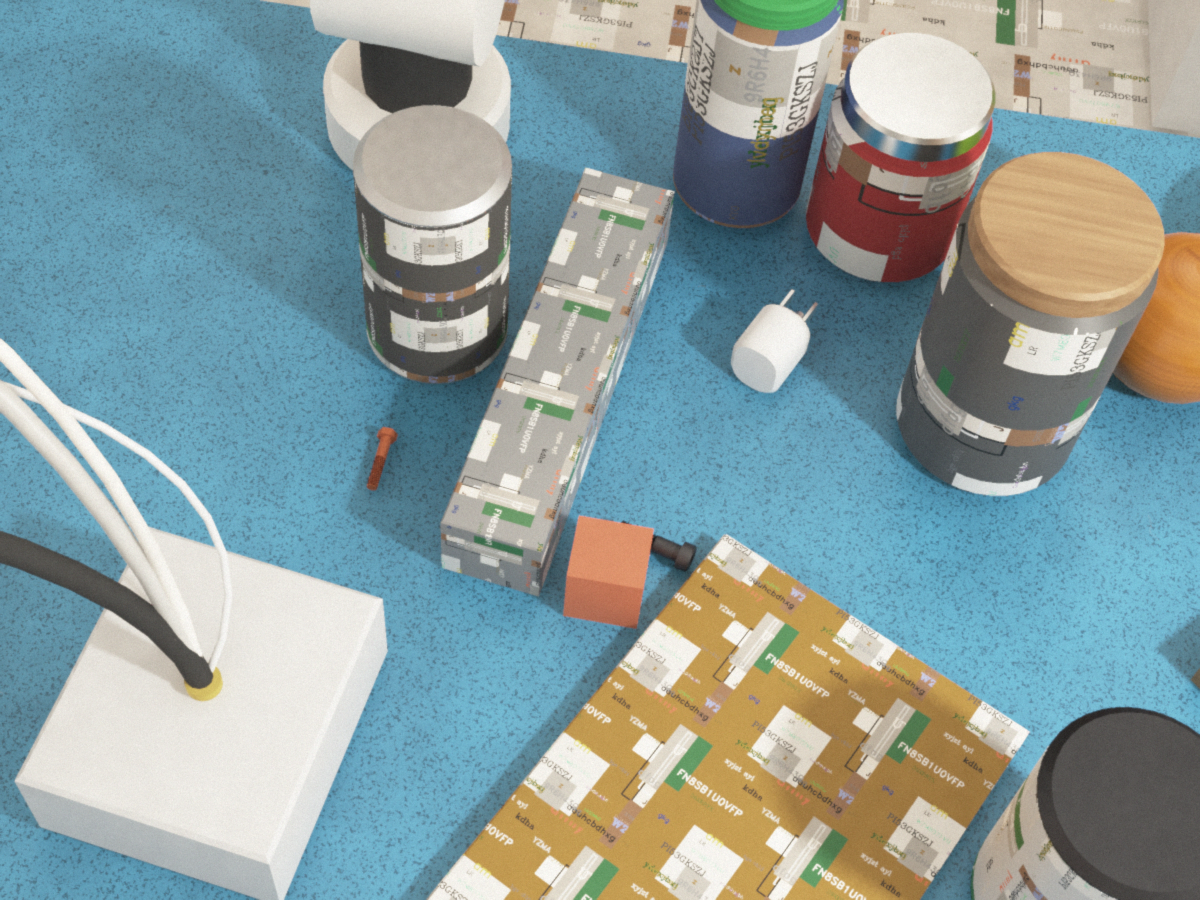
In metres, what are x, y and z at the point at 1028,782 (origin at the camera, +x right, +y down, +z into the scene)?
(0.154, 0.120, 0.654)

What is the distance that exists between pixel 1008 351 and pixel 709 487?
15.5 centimetres

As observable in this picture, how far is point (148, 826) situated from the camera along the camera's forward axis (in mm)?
669

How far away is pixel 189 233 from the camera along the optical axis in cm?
87.8

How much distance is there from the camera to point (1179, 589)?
2.638 feet

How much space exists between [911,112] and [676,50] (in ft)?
4.330

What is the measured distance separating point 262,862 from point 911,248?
41.5 centimetres

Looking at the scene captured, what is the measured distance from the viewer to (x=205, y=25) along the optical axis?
0.952 m

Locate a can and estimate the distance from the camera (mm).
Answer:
(434, 241), 747 mm

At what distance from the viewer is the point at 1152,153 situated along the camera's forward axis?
3.093 ft

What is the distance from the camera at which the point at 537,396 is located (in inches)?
31.11

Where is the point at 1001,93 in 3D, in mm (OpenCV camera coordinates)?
(461, -409, 2084)

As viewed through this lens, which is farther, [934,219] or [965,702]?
[934,219]

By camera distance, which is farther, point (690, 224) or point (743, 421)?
point (690, 224)

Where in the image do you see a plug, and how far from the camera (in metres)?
(771, 346), 0.823 metres

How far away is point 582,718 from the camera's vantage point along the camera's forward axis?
0.742m

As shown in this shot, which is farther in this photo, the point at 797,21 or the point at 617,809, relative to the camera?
the point at 797,21

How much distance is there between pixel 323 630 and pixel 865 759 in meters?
0.225

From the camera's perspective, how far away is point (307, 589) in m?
0.721
